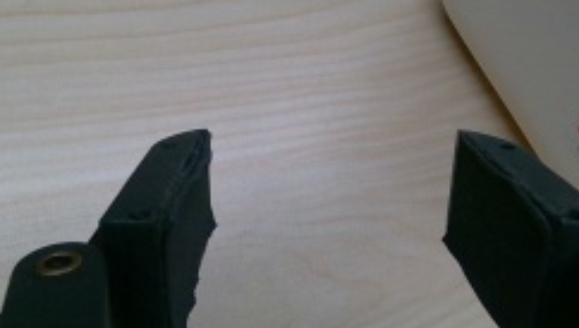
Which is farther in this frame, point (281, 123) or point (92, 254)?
point (281, 123)

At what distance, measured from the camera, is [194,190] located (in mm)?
89

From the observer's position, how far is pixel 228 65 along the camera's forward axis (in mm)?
203

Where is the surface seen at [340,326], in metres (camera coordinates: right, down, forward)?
(0.016, 0.050, 0.161)

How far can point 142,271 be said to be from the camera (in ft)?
0.244

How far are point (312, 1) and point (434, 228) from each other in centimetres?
11.3

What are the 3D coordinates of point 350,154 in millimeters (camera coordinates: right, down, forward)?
(22, -4, 192)

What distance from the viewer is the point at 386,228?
180 mm

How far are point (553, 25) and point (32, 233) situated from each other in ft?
0.590

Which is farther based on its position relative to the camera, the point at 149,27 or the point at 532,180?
the point at 149,27

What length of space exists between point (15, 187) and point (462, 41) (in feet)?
0.622

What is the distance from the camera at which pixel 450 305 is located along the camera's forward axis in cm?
17.1

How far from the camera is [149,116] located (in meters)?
0.185

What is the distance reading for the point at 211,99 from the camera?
0.194 meters

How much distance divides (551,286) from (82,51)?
0.580 ft

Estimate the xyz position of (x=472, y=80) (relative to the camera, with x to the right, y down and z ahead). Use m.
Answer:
(0.078, -0.036, 0.222)

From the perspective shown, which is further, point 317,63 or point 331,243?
point 317,63

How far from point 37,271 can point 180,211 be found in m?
0.021

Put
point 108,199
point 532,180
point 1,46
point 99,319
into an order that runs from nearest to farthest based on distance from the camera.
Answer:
1. point 99,319
2. point 532,180
3. point 108,199
4. point 1,46

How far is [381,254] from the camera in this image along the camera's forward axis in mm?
175

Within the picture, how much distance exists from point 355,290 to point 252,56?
99 mm

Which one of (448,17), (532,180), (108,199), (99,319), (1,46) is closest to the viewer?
(99,319)

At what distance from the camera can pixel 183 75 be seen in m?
0.197
